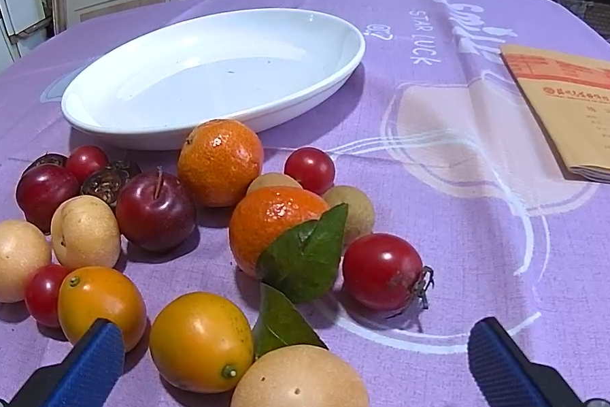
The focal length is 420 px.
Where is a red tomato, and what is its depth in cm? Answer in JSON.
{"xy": [381, 270], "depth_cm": 15.5}
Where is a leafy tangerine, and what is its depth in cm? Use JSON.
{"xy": [275, 221], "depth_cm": 16.2}
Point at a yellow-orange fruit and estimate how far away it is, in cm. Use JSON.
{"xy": [201, 342], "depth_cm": 13.1}
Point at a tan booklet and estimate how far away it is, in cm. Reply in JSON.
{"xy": [601, 119], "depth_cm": 25.5}
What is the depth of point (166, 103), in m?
0.331
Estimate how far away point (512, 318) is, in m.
0.153
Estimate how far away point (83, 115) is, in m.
0.297
